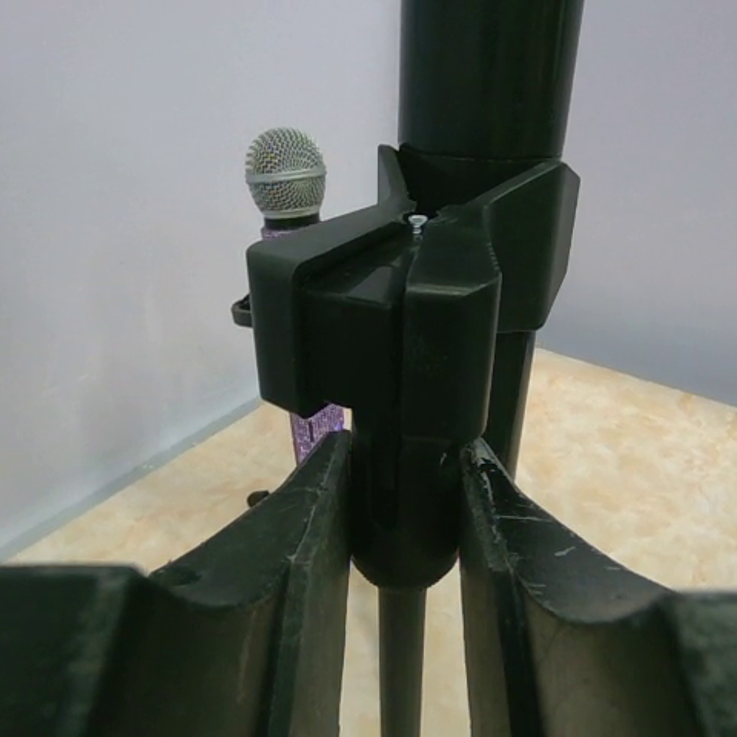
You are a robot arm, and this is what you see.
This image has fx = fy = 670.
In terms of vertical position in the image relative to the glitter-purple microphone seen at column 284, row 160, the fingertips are further down.
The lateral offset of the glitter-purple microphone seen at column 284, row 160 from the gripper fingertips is 2.8 inches to the left.
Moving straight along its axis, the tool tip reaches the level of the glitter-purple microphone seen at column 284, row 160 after 10.6 inches.
